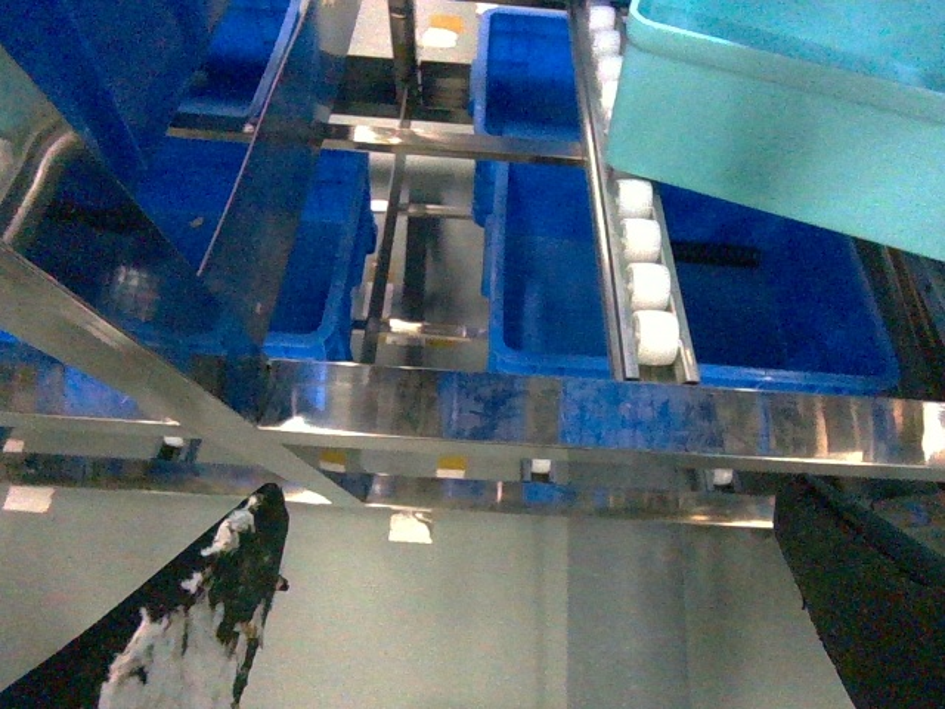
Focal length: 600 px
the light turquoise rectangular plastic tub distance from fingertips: 12.3 inches
